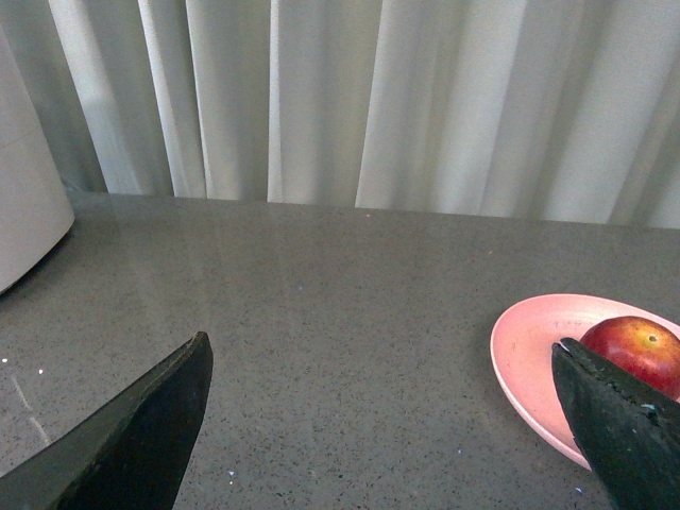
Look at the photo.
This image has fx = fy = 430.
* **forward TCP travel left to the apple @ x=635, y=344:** 18.5 cm
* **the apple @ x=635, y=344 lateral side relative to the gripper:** right
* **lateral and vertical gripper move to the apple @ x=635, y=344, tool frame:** right 23.4 cm / down 16.1 cm
